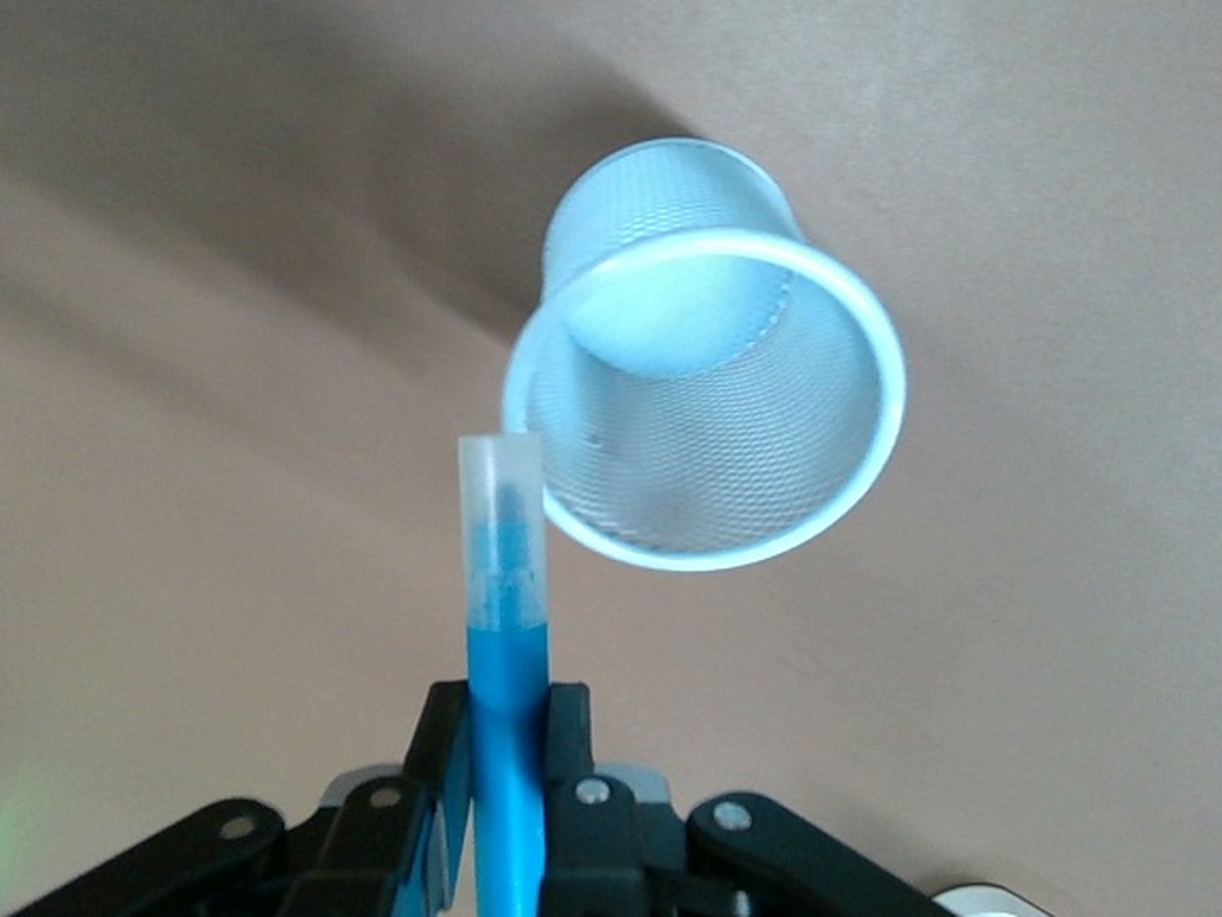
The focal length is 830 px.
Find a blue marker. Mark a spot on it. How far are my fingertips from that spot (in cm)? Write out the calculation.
Where the fingertips would meet: at (508, 727), depth ≈ 16.4 cm
Blue marker: at (503, 464), depth ≈ 14.6 cm
Forward = object depth - fingertip depth = 14.6 - 16.4 = -1.8 cm
Right of the fingertips ≈ 0.0 cm
Down from the fingertips ≈ -5.3 cm
Straight-line distance = sqrt(forward^2 + right^2 + down^2) = sqrt((-1.8)^2 + 0.0^2 + (-5.3)^2) = 5.6 cm
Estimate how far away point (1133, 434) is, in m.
0.297
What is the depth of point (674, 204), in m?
0.182
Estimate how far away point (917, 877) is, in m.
0.456
